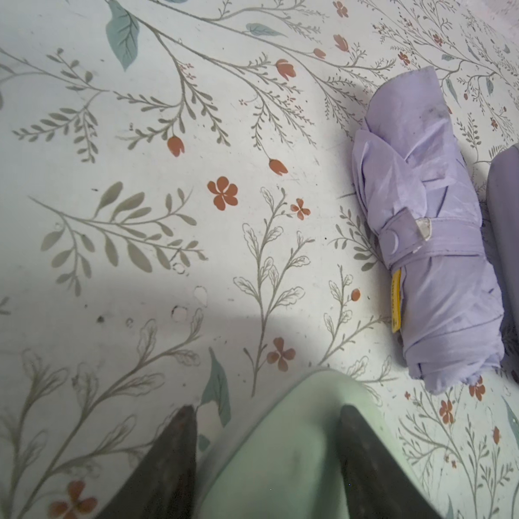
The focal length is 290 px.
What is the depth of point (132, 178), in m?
0.125
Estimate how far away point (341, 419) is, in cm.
8.6
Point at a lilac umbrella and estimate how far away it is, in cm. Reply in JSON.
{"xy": [417, 195], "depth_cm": 15.4}
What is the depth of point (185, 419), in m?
0.078
